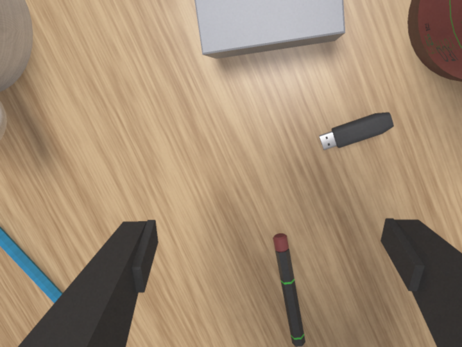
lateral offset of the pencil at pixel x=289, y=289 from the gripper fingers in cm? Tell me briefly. Looks like 2.2 centimetres right.
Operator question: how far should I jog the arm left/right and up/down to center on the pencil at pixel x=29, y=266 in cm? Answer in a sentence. Move the gripper 13.6 centimetres left and 9.8 centimetres down.
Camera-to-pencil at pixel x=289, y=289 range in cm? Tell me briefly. Maybe 21.2 centimetres.
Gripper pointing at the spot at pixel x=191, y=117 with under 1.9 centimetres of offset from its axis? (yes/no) no
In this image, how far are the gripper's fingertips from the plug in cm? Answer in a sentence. The fingertips are 10.2 centimetres from the plug.
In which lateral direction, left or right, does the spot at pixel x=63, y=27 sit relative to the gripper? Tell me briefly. Should be left.
